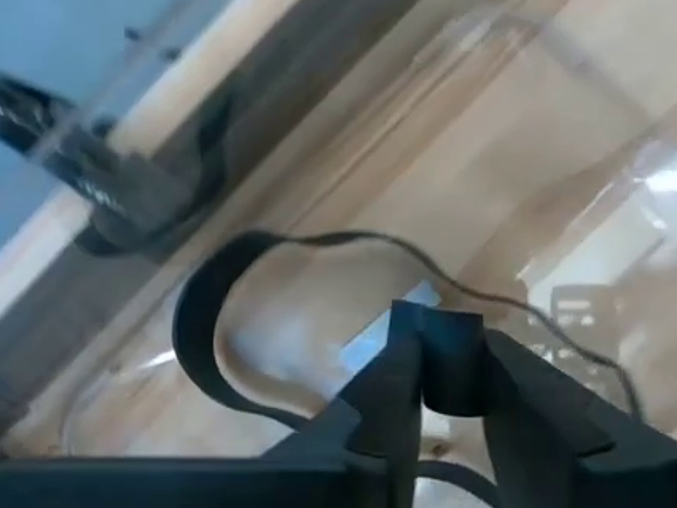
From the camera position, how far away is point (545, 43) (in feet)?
0.518

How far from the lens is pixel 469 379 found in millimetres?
95

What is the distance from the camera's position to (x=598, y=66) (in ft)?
0.507

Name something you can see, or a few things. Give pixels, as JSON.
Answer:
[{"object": "black rubber band", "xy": [215, 316]}]

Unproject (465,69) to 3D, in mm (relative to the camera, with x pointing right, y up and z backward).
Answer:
(41, 59, -163)

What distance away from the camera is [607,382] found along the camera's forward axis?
15.3cm

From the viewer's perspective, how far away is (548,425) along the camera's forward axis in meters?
0.063

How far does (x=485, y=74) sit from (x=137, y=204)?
0.374 ft

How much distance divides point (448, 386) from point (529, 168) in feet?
0.300

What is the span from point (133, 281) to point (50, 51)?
89mm

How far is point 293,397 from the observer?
17.4 cm

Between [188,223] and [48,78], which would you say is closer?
[188,223]

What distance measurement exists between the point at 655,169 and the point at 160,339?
0.173 m

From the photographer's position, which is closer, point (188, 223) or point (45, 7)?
point (188, 223)

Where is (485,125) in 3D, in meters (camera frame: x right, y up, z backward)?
(0.047, 0.041, -0.162)

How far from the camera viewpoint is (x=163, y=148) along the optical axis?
0.535ft

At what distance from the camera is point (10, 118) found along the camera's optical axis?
0.501 ft

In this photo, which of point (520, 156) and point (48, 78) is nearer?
point (520, 156)
